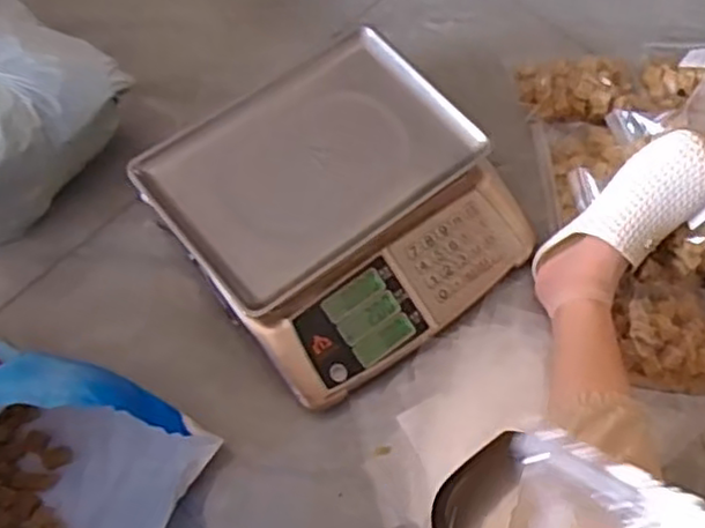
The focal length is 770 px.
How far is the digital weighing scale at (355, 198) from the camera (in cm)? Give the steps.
Endpoints: (257, 92), (443, 332)
Actual size ≈ 34.2 cm
Apparent size = √((443 − 257)² + (332 − 92)²) = 304 px
Depth = focal length × actual size / apparent size = 770 × 34.2 / 304 = 86.6 cm
